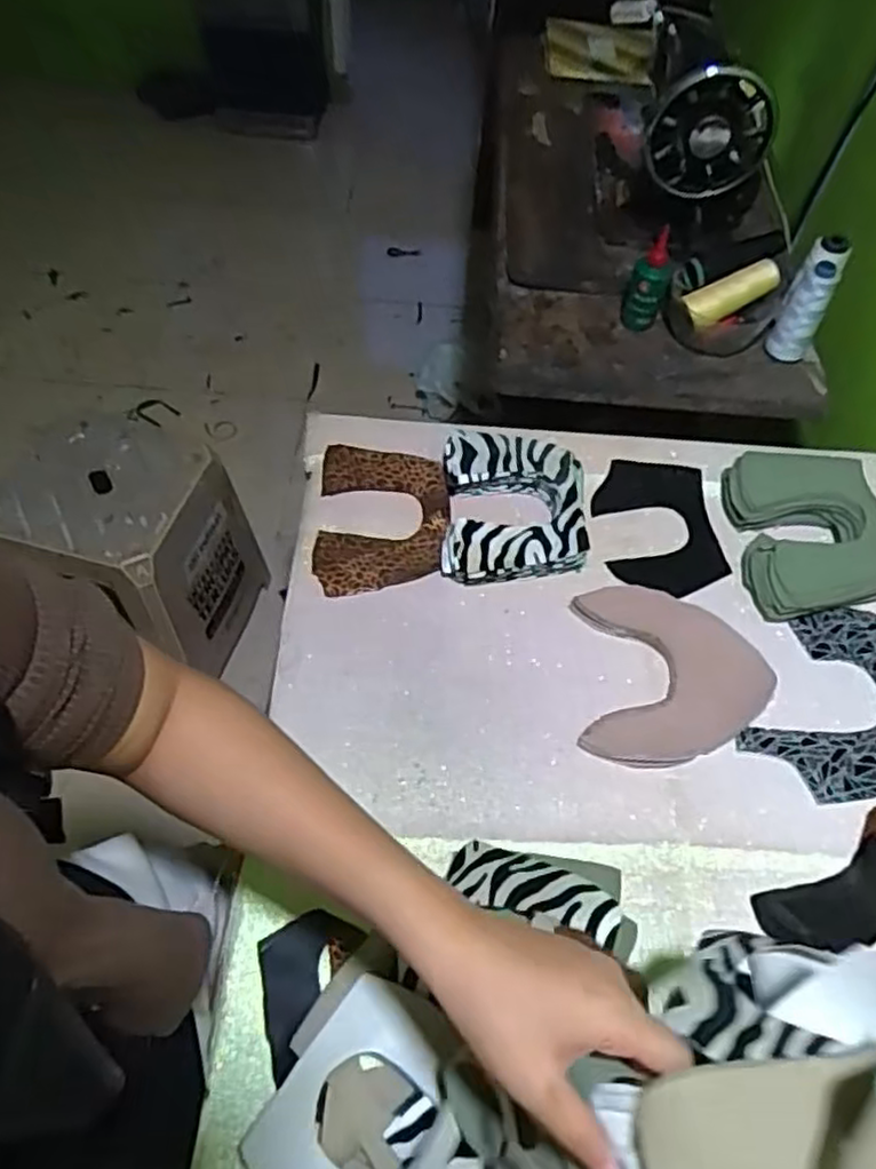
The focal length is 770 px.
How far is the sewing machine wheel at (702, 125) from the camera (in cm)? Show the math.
Opposite edges: (710, 64), (710, 199)
Actual span ~ 14.8 cm
Apparent span = 199 - 64 = 135 px
Depth = focal length * actual span / apparent span = 770 * 14.8 / 135 = 84.4 cm
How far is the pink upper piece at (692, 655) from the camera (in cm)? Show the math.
Opposite edges: (572, 601), (772, 695)
Actual span ~ 19.1 cm
Apparent span = sqrt((772 - 572)**2 + (695 - 601)**2) = 221 px
Depth = focal length * actual span / apparent span = 770 * 19.1 / 221 = 66.5 cm
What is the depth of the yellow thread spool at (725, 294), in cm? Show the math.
Opposite edges: (687, 315), (780, 272)
Actual span ~ 11.6 cm
Apparent span = sqrt((780 - 687)**2 + (315 - 272)**2) = 102 px
Depth = focal length * actual span / apparent span = 770 * 11.6 / 102 = 87.6 cm
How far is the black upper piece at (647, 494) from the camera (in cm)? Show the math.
Opposite edges: (605, 564), (729, 564)
Actual span ~ 12.2 cm
Apparent span = 729 - 605 = 124 px
Depth = focal length * actual span / apparent span = 770 * 12.2 / 124 = 75.8 cm
